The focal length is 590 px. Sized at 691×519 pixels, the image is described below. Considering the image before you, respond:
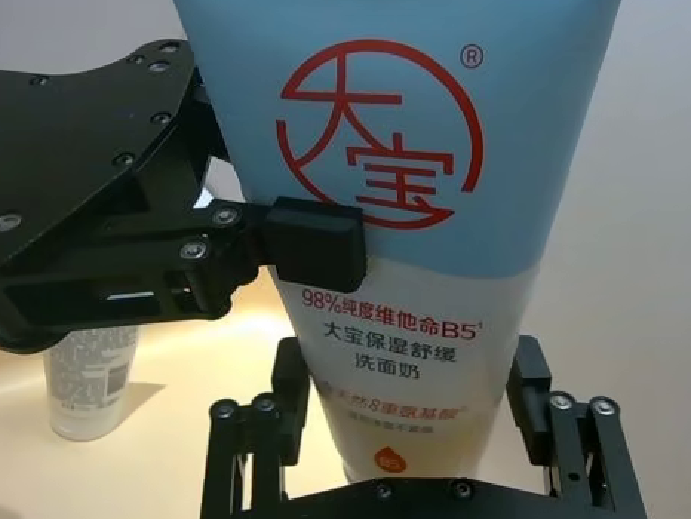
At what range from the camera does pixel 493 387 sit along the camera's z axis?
144 millimetres

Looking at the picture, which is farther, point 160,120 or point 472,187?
point 160,120

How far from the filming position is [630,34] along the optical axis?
1.047 feet

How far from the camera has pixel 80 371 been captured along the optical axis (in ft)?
1.277

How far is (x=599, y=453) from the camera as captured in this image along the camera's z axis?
137mm

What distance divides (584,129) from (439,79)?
11.65 inches

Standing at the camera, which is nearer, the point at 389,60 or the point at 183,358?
the point at 389,60

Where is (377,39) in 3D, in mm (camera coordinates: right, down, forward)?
(5, -34, 90)

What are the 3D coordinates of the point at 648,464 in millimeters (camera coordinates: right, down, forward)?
(188, 128, 353)

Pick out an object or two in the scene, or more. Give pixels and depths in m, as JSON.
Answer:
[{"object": "red circular logo", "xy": [395, 199], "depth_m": 0.110}]

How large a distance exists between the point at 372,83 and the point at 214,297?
0.192 feet

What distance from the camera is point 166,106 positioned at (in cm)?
14.1

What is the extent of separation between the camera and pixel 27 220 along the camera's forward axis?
0.390 feet

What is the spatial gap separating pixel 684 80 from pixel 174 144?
0.933 ft

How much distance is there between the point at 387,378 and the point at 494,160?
0.216ft

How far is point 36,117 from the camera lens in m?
0.139

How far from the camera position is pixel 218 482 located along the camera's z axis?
0.439 feet

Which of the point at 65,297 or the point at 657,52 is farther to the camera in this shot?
the point at 657,52
